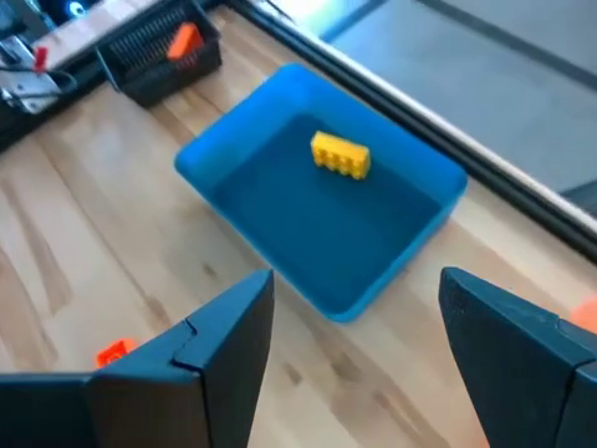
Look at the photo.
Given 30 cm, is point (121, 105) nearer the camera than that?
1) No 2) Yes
1
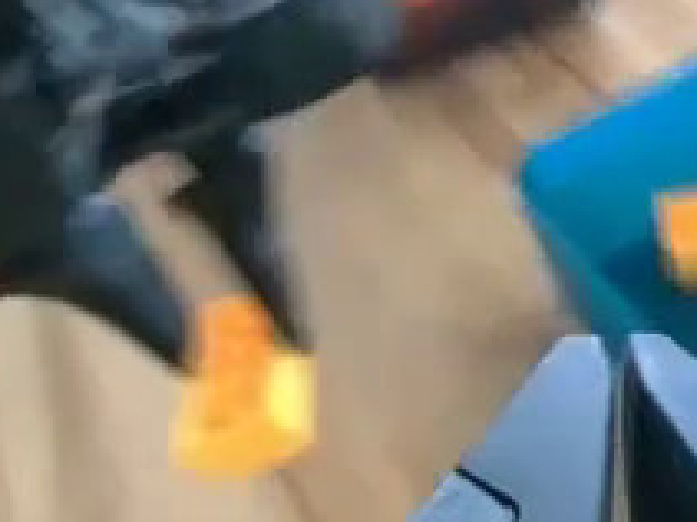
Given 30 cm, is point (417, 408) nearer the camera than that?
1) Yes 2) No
2
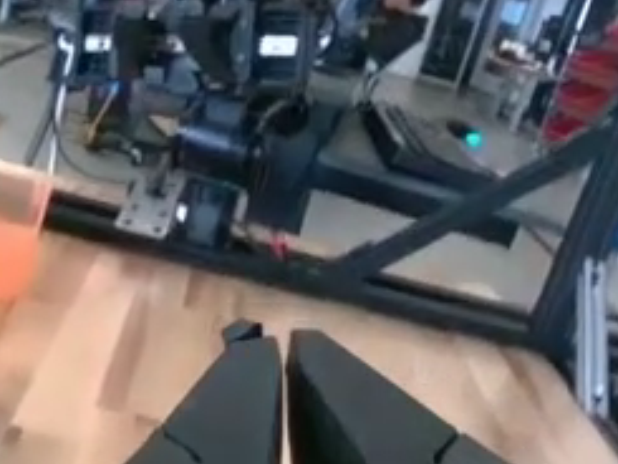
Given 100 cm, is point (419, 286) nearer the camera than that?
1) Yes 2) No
1
